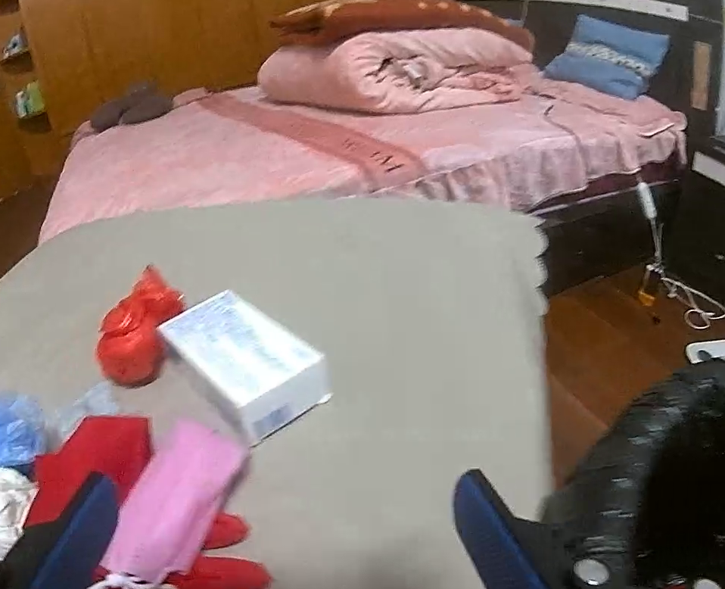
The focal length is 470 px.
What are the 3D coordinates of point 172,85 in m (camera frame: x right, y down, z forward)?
(-1.250, -1.502, 2.816)

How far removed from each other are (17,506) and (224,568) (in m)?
0.109

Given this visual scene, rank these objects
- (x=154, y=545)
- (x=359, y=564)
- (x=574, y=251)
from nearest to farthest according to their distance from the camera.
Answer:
(x=154, y=545)
(x=359, y=564)
(x=574, y=251)

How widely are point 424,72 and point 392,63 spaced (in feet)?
0.296

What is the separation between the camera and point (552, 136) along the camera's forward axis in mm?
1037

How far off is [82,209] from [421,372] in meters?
0.762

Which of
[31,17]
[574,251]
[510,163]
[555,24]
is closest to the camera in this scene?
[510,163]

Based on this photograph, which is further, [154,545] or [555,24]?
[555,24]

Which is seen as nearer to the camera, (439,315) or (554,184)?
(439,315)

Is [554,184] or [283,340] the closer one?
[283,340]

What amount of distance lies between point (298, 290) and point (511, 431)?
0.644 feet

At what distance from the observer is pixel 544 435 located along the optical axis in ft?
0.780

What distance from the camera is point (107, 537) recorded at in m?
0.084

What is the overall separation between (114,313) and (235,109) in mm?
1395

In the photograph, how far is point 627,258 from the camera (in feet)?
4.287

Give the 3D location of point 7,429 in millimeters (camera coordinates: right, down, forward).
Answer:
(-192, 69, 191)

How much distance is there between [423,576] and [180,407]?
6.83 inches

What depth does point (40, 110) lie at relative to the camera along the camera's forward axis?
96.86 inches

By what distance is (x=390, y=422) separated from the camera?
247mm

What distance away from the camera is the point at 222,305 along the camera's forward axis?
29.2cm

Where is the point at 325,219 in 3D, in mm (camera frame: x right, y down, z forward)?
(-36, -74, 456)

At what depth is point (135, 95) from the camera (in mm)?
1711

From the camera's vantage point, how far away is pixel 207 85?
2.947 m
